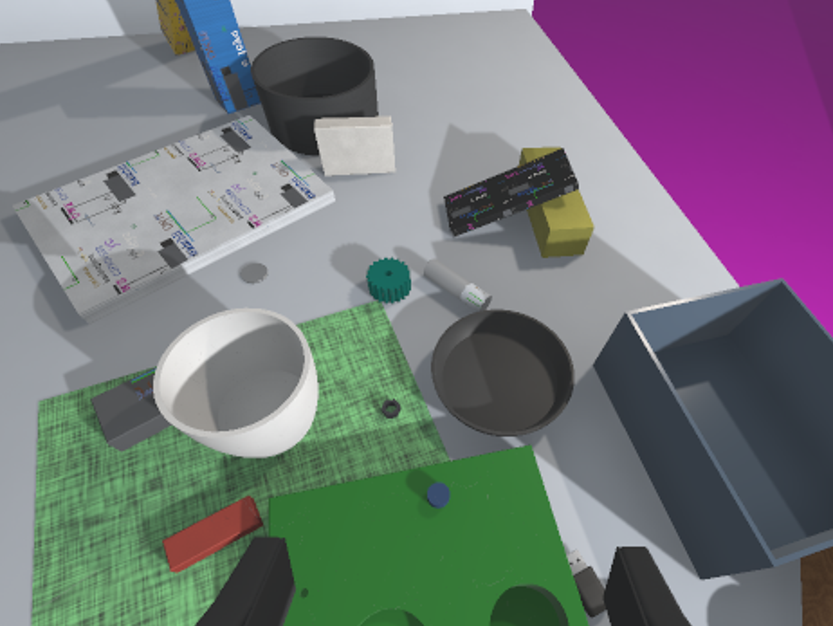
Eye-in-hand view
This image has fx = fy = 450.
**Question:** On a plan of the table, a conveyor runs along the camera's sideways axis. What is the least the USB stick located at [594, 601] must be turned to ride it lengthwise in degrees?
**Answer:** 67 degrees

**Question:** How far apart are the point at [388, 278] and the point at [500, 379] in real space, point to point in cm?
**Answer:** 13.0 cm

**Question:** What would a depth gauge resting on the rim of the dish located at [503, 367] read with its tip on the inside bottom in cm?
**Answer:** 1.7 cm

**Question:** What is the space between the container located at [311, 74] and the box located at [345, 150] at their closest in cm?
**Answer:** 1.7 cm

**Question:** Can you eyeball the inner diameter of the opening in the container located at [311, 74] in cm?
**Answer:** 12.0 cm

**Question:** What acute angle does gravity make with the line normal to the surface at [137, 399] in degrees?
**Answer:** 0 degrees

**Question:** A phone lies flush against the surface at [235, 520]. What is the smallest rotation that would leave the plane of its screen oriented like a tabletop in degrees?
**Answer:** 1 degree

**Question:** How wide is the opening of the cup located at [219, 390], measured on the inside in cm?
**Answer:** 8.5 cm

